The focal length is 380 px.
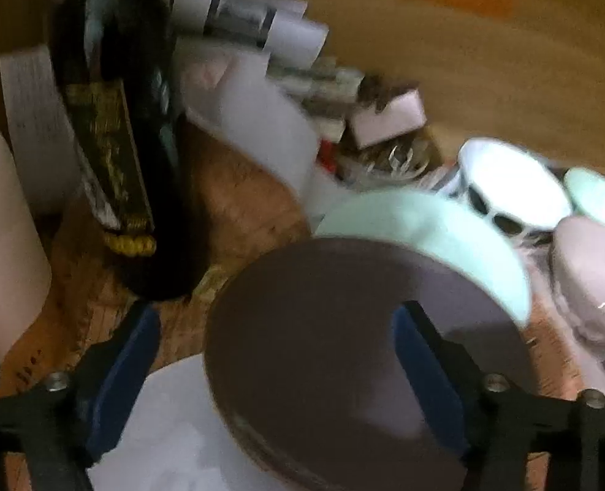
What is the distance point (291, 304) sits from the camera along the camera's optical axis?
22.3 centimetres

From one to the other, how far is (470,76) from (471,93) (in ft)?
0.074

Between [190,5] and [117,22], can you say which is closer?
[117,22]

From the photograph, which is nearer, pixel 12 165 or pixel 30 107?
pixel 12 165

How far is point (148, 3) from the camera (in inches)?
5.92

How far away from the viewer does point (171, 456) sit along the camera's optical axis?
0.163 m

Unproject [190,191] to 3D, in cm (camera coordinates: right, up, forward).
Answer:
(-7.2, 3.4, 23.3)

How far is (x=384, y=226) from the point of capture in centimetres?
33.3

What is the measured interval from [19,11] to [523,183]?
0.526 metres

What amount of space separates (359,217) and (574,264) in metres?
0.226

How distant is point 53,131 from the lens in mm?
222

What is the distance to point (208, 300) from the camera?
0.824ft

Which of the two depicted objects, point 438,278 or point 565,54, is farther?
point 565,54

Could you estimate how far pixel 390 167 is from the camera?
0.347 meters

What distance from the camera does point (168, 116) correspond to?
0.186 metres

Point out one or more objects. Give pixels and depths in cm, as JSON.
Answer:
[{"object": "dark plate", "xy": [339, 362], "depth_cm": 20.4}, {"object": "mint plate", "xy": [449, 228], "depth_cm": 33.8}, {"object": "dark bottle", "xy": [118, 87], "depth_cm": 15.4}]

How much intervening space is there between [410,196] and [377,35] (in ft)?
0.573

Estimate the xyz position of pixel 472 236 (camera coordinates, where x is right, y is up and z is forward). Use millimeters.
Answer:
(159, 6, 328)
